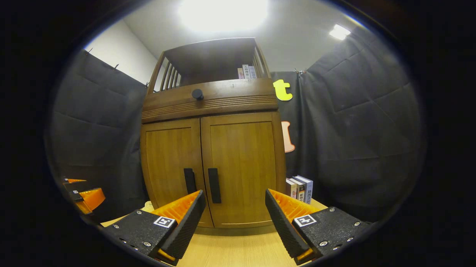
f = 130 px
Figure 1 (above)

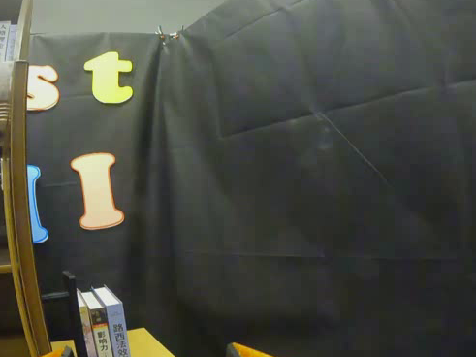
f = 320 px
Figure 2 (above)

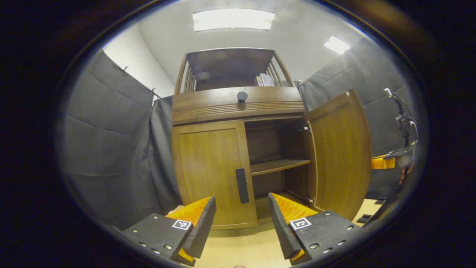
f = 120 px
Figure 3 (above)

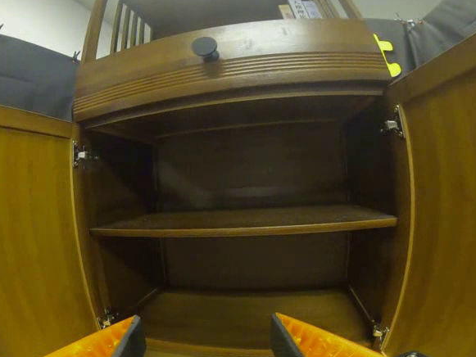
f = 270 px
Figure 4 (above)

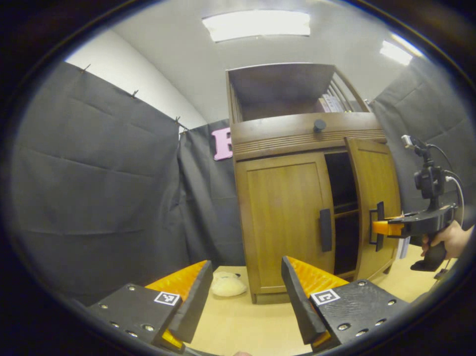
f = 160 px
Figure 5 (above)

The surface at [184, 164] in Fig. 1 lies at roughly 39.9cm from the camera.
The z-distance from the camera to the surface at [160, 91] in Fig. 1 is 45.1cm.
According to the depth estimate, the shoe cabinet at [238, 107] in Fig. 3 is 51.9cm from the camera.
